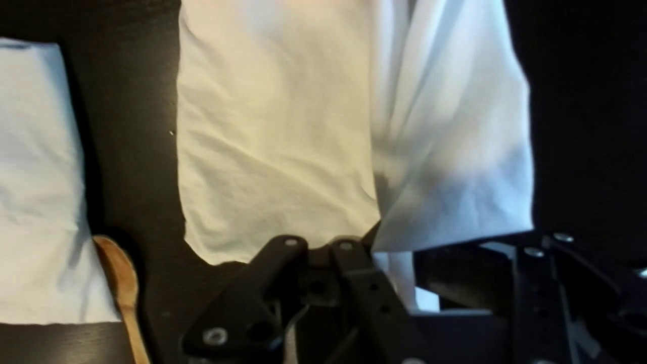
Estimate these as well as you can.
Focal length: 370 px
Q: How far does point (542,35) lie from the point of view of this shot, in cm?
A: Approx. 25.9 centimetres.
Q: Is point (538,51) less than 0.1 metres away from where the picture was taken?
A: No.
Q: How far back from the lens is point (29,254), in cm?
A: Approx. 35.4 centimetres.
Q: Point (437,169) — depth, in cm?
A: Approx. 14.7 centimetres.
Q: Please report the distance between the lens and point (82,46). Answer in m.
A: Approx. 0.291 metres.
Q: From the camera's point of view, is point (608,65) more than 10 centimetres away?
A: Yes.
